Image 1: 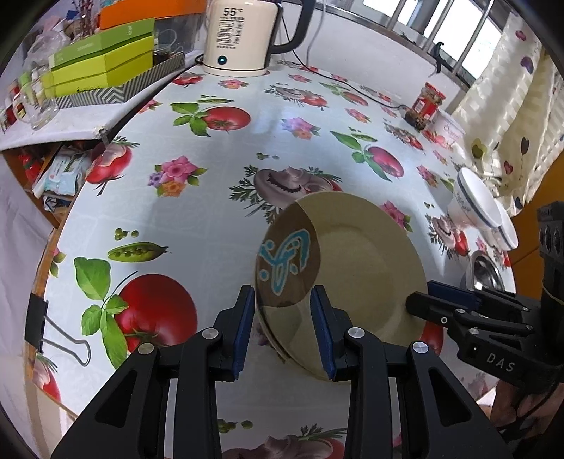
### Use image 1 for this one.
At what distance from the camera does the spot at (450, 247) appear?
~24.0 cm

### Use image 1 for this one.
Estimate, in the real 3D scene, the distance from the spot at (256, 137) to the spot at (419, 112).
~46.7 cm

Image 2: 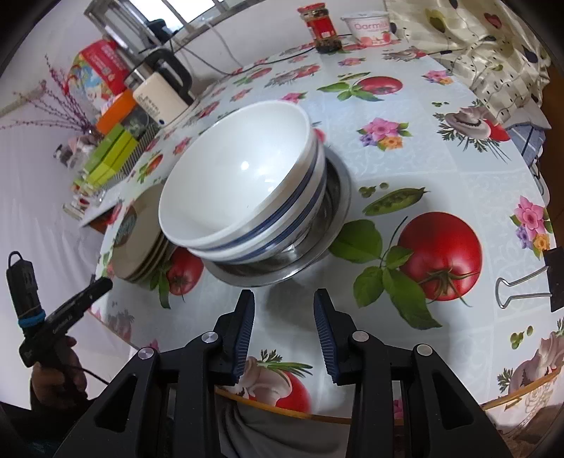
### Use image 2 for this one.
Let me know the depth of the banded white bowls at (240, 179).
~16.1 cm

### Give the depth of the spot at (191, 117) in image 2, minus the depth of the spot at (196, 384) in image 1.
42.4 cm

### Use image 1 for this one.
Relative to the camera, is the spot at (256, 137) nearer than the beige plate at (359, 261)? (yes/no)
No

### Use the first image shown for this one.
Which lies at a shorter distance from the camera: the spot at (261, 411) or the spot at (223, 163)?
The spot at (261, 411)

